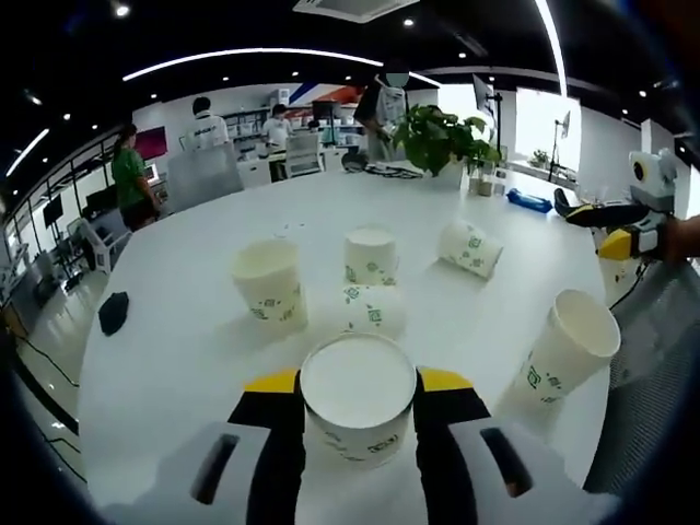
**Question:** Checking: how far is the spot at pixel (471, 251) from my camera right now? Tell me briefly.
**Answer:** The camera is 289 millimetres from the spot at pixel (471, 251).

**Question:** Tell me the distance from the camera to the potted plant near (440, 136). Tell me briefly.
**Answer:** Close to 615 millimetres.

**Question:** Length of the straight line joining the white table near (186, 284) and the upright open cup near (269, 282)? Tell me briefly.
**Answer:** That's roughly 241 millimetres.

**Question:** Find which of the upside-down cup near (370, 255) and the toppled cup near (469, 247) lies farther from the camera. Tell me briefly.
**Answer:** The toppled cup is more distant.

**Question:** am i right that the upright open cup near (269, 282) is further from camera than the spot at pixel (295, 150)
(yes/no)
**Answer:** no

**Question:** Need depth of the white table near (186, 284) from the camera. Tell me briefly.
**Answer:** I'd say 309 millimetres.

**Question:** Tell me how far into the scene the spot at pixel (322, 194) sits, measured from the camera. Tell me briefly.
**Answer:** It's about 720 millimetres away.

